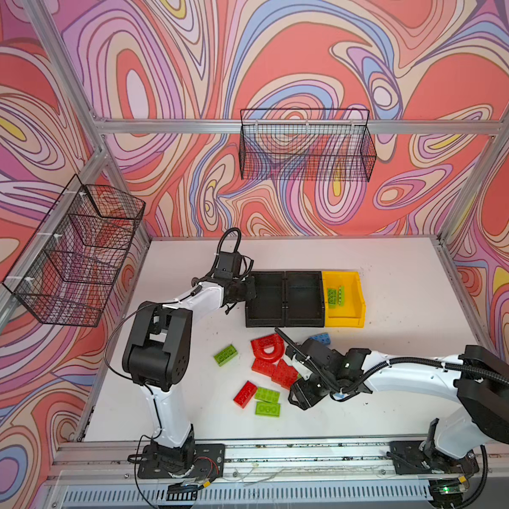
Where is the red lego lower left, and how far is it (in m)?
(248, 389), 0.839 m
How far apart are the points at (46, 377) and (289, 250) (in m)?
0.855
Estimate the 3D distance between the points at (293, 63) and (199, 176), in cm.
46.3
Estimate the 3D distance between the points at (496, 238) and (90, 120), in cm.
126.1
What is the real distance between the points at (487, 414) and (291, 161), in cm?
86.9
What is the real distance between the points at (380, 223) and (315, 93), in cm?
56.3
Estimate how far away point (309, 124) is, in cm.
90.7
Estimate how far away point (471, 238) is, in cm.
111.4
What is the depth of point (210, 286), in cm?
69.6
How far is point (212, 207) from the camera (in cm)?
117.1
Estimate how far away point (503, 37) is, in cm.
78.7
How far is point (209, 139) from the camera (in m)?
0.985
